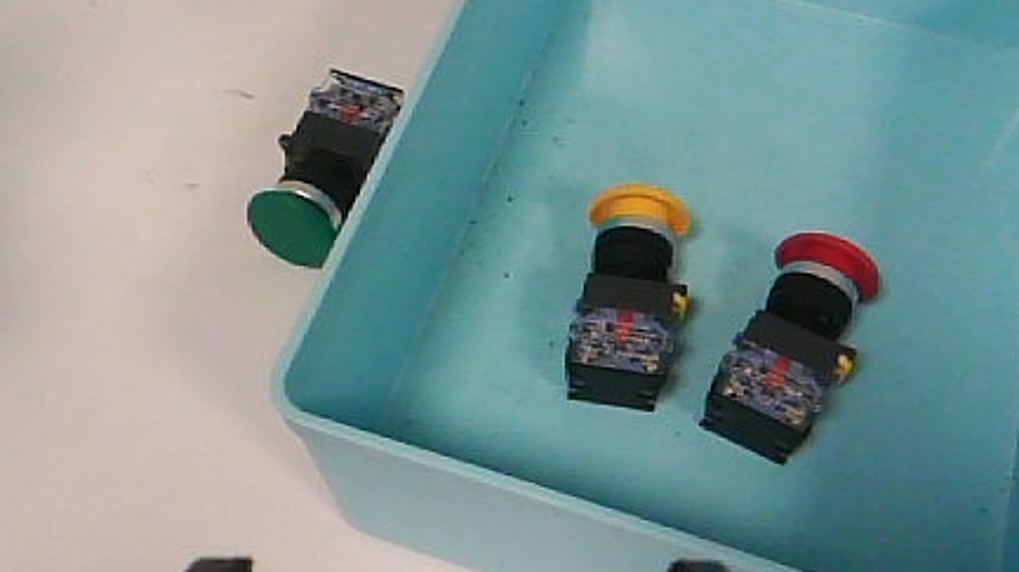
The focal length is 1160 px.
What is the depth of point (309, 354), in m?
0.328
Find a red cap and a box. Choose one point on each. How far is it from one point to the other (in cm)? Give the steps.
Red cap: pixel (817, 248), depth ≈ 41.5 cm
Box: pixel (904, 38), depth ≈ 50.6 cm
Offset in the image plane ≈ 11.9 cm
Depth offset = 50.6 − 41.5 = 9.1 cm
Distance = √(offset in the image plane² + depth offset²) = √(11.9² + 9.1²) = 15.0 cm
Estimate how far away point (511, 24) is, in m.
0.443
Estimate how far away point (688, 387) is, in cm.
42.6
